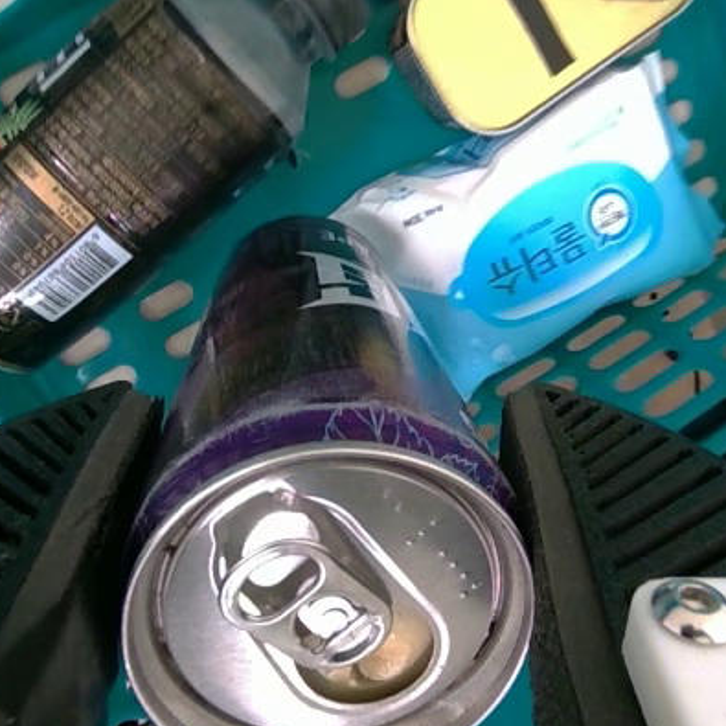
I need the length of the white label @ (83, 267). (in m) Leave out the unit. Answer: 0.032
To pick up the white label @ (83, 267), how wide is it across? (in m) Leave out the unit. Answer: 0.013
ok so the white label @ (83, 267) and the purple can @ (329, 609), which one is further away from the camera in this shot Answer: white label
